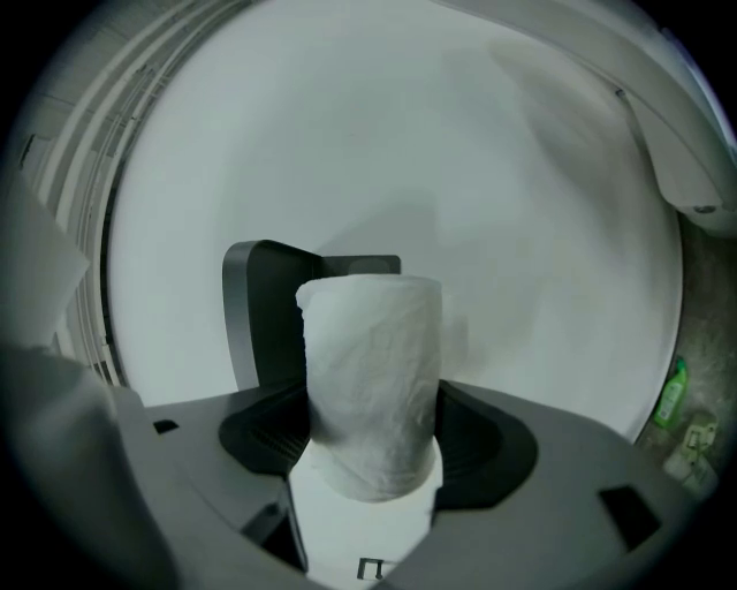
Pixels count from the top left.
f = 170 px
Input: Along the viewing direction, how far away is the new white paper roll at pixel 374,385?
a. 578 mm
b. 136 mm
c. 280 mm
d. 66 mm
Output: d
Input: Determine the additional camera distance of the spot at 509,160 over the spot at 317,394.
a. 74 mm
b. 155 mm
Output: a
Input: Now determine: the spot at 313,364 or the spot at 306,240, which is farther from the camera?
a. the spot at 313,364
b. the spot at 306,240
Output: b
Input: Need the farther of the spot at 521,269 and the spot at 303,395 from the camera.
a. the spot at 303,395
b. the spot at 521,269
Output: b
